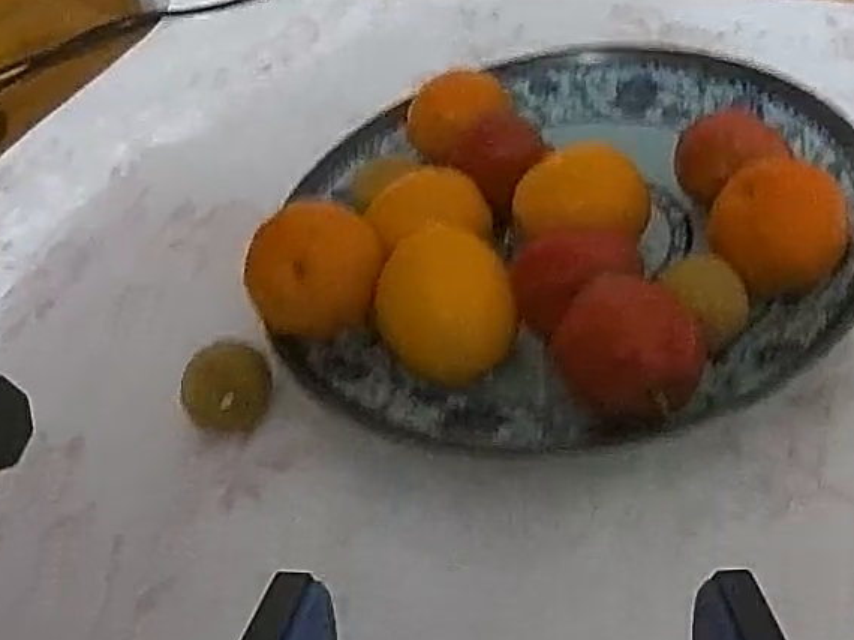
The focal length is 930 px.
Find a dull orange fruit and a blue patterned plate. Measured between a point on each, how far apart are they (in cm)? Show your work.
Dull orange fruit: at (312, 260), depth ≈ 21.7 cm
Blue patterned plate: at (637, 96), depth ≈ 30.2 cm
Gap in the image plane ≈ 11.0 cm
Depth gap = 30.2 - 21.7 = 8.5 cm
Straight-line distance = sqrt(gap in the image plane^2 + depth gap^2) = sqrt(11.0^2 + 8.5^2) = 13.9 cm
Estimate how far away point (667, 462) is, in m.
0.209
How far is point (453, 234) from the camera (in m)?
0.221
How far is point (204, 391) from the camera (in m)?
0.227
